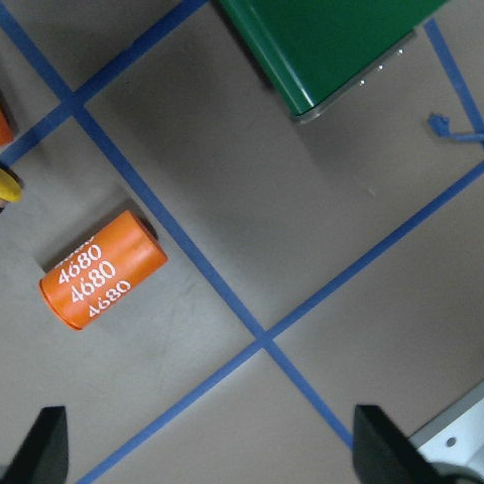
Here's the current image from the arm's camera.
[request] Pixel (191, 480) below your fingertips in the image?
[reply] Yes.
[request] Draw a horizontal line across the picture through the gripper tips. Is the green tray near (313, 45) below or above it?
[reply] The green tray near (313, 45) appears above the gripper tips in the picture.
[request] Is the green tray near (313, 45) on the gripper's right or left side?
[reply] Relative to the gripper, the green tray is on the right.
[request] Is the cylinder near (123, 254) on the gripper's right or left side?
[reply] Relative to the gripper, the cylinder near (123, 254) is on the left.
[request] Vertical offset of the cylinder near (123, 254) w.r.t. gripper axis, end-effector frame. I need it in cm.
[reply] In the wrist camera image, the vertical offset of the cylinder near (123, 254) from the gripper's pointing line is 3.5 cm up.
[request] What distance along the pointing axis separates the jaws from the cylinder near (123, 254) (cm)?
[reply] The along-axis distance from the fingertips to the cylinder near (123, 254) works out to 14.7 cm.
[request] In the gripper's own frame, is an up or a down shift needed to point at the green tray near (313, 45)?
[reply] In the gripper's own frame, pointing straight at the green tray near (313, 45) requires the gripper to move up.
